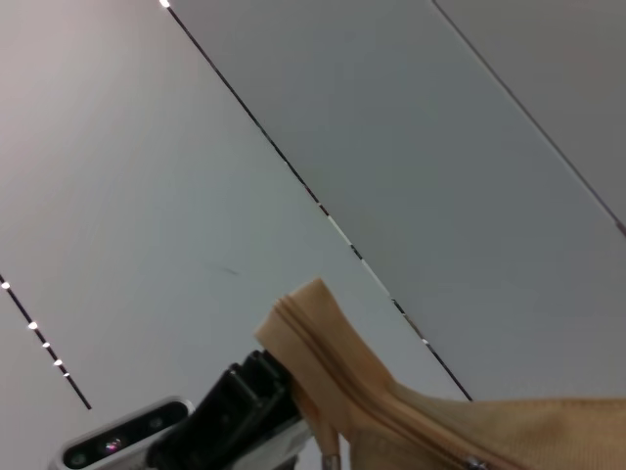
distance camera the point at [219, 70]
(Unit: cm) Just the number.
89.4
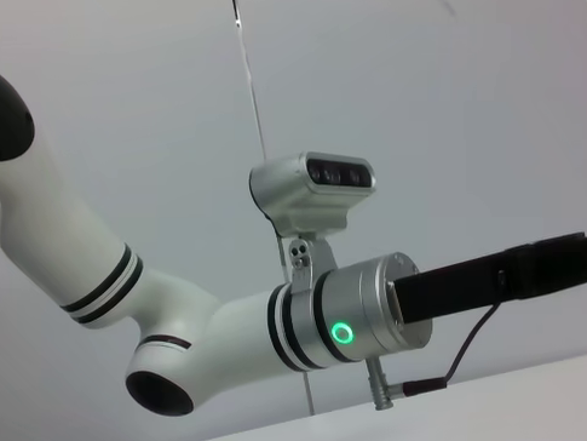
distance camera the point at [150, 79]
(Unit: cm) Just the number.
81.0
